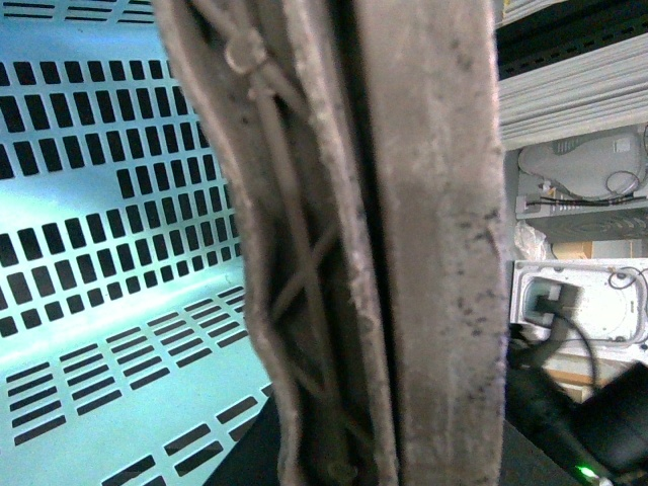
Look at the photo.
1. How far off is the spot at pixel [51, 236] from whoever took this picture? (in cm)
14.3 centimeters or so.
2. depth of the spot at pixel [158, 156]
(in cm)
Roughly 16.1 centimeters from the viewpoint.
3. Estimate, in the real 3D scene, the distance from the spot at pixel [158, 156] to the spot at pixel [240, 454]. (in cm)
About 13.3 centimeters.
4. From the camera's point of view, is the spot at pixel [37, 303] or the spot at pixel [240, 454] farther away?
My answer is the spot at pixel [37, 303].
